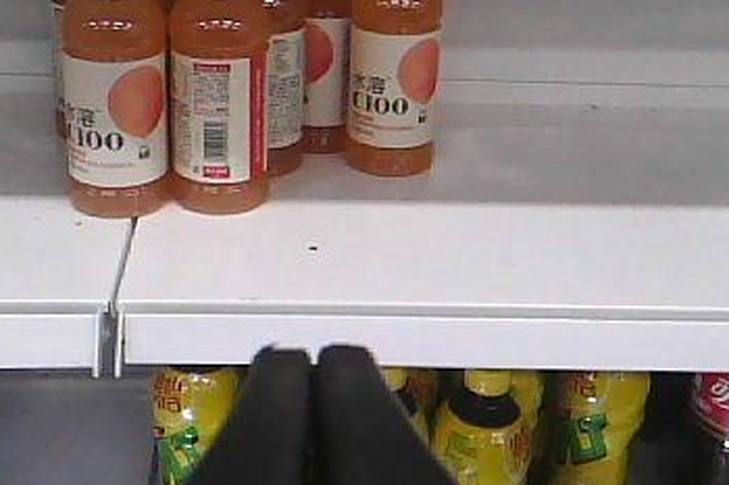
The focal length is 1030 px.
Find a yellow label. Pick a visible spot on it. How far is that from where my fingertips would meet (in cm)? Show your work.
Where the fingertips would meet: pixel (308, 422), depth ≈ 12.0 cm
Yellow label: pixel (600, 404), depth ≈ 75.9 cm
Ahead = object depth - fingertip depth = 75.9 - 12.0 = 63.9 cm
Right of the fingertips ≈ 21.5 cm
Down from the fingertips ≈ 14.6 cm
Total distance = sqrt(ahead^2 + right^2 + down^2) = sqrt(63.9^2 + 21.5^2 + 14.6^2) = 69.0 cm
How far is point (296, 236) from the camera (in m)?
0.64
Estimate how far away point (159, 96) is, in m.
0.64
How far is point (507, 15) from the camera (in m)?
0.86
